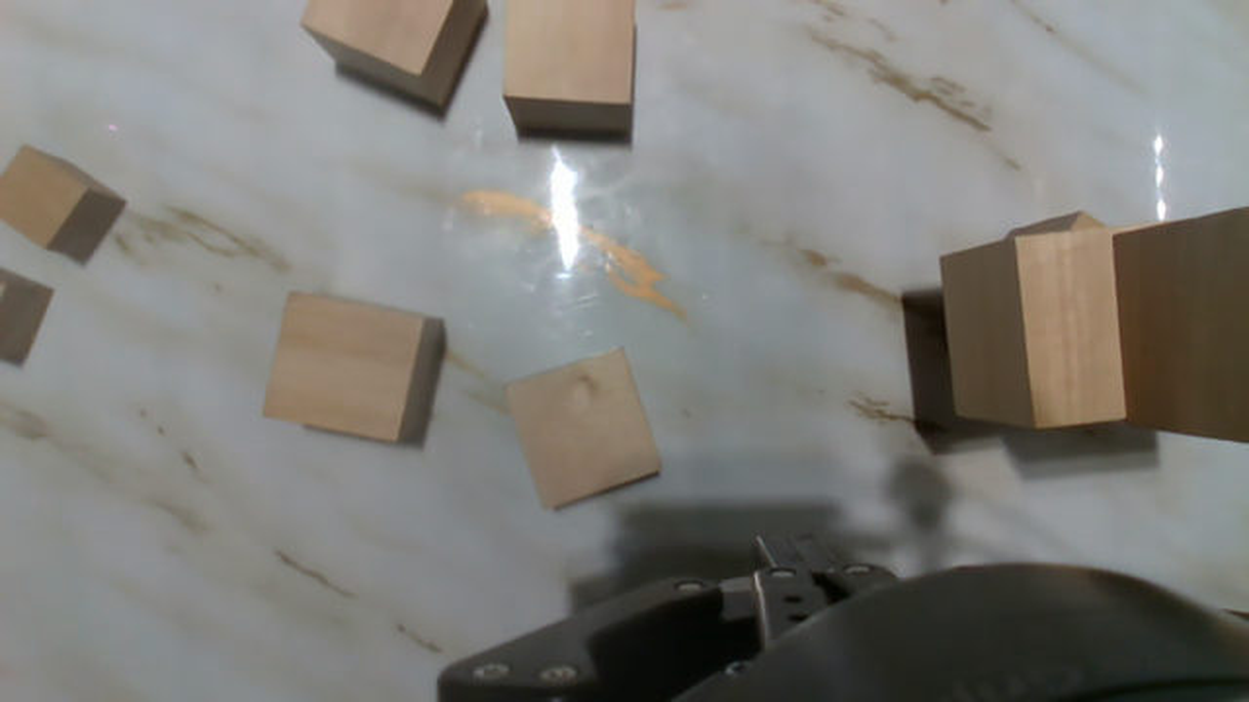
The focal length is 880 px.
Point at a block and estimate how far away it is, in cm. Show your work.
Pixel: (588, 441)
Edges: (562, 366), (604, 490)
Apparent span = sqrt((604 - 562)^2 + (490 - 366)^2) = 131 px
Real span: about 5.0 cm
Depth = focal length * real span / apparent span = 880 * 5.0 / 131 = 33.6 cm
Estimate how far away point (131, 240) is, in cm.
37.3
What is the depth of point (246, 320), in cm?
37.6
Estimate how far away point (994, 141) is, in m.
0.39
